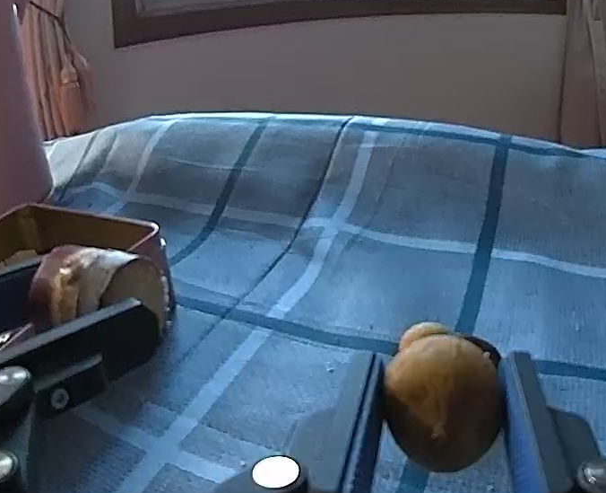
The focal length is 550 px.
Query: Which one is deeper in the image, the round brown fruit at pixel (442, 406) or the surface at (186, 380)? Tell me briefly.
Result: The surface at (186, 380) lies farther out.
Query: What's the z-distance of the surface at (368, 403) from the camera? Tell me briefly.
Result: I'd estimate 10.2 cm.
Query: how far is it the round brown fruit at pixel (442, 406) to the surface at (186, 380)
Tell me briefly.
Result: About 19.3 cm, straight-line.
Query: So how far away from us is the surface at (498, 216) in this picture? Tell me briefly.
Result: I'd estimate 36.3 cm.
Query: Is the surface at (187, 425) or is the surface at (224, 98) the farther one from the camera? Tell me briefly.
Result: The surface at (224, 98) sits farther back.
